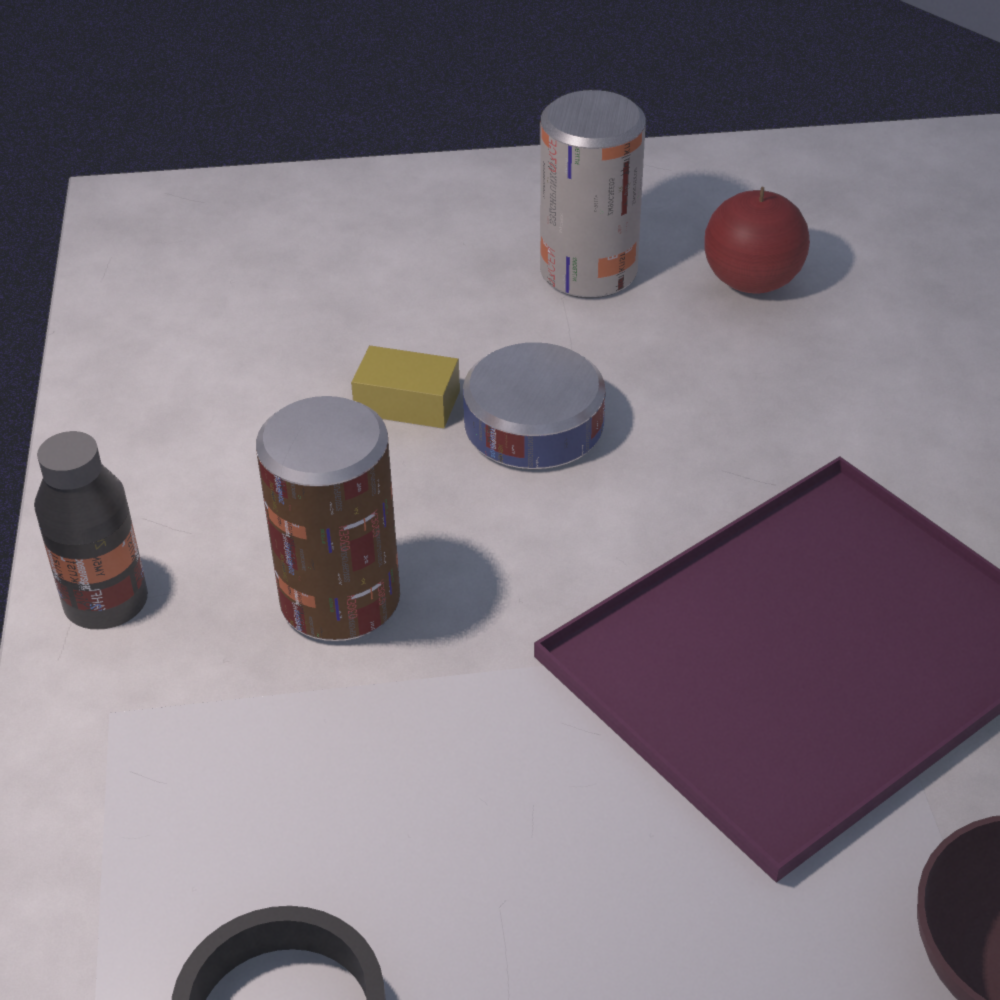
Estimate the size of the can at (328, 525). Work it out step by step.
Physical size ≈ 13.3 cm
Opposite edges: (318, 396), (337, 640)
Size in pixels = √((337 - 318)² + (640 - 396)²) = 245 px
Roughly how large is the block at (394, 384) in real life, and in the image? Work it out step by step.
Physical size ≈ 6.6 cm
Opposite edges: (353, 378), (458, 394)
Size in pixels = √((458 - 353)² + (394 - 378)²) = 106 px
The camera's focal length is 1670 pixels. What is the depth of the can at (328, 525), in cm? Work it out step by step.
Depth = focal length × physical size / size in pixels = 1670 × 13.3 / 245 = 90.7 cm
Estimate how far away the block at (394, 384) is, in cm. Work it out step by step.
Depth = focal length × physical size / size in pixels = 1670 × 6.6 / 106 = 104.0 cm
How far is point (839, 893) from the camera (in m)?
0.78
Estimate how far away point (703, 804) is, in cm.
80.4
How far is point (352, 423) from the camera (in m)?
0.84
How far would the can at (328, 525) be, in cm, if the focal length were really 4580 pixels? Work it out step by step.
Depth = focal length × physical size / size in pixels = 4580 × 13.3 / 245 = 248.6 cm
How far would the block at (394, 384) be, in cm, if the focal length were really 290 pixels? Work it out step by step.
Depth = focal length × physical size / size in pixels = 290 × 6.6 / 106 = 18.1 cm
